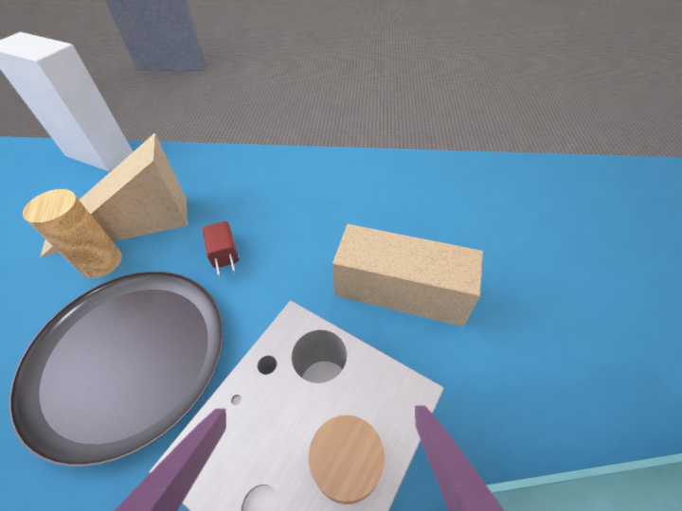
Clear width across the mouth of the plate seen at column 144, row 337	6 inches
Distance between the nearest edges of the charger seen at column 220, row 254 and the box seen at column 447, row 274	3 inches
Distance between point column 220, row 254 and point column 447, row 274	7 inches
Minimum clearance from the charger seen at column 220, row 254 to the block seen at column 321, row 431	3 inches
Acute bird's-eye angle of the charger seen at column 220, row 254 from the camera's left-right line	69°
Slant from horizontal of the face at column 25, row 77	90°
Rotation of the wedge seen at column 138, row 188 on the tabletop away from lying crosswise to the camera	16°
